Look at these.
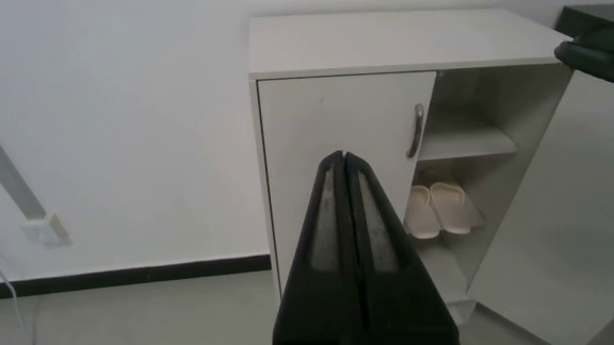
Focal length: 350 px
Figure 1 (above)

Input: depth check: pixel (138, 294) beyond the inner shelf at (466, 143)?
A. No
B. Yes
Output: B
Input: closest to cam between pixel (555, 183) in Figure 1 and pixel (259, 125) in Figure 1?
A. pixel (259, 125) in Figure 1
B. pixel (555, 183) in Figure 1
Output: A
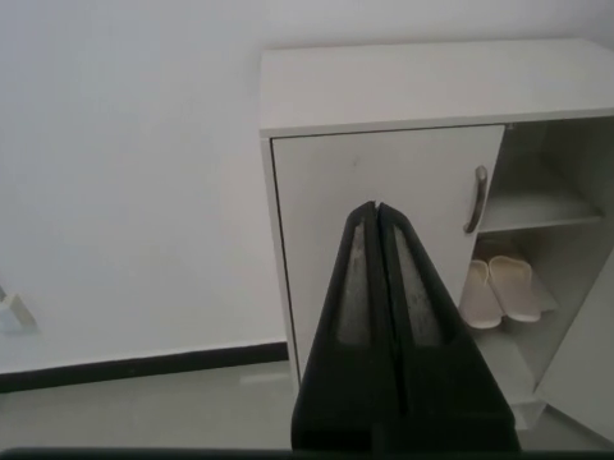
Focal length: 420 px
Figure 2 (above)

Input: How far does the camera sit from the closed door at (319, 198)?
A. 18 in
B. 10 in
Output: A
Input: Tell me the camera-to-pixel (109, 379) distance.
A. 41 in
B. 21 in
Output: A
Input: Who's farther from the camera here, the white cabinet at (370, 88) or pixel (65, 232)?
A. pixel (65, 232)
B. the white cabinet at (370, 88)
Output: A
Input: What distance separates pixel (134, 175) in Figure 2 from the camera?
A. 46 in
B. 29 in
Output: B
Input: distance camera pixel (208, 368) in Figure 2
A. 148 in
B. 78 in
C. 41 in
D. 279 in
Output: C
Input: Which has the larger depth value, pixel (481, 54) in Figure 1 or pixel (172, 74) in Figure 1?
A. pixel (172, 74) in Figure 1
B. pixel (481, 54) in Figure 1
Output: A
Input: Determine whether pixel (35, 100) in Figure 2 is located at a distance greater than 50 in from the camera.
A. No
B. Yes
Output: A
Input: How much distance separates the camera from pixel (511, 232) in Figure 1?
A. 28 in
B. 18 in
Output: A
